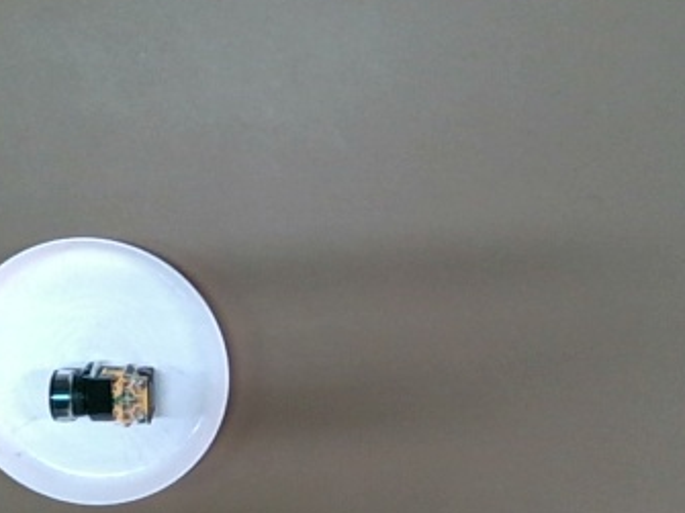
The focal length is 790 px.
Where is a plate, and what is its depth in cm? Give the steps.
Location: (82, 299)
Endpoints: (89, 240), (89, 503)
Size in the image = 503 − 240 = 263 px
True size ≈ 18.3 cm
Depth = focal length × true size ÷ size in the image = 790 × 18.3 ÷ 263 = 55.0 cm
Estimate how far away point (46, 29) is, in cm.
49.5
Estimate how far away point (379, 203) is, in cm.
51.5
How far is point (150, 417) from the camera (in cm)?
52.8
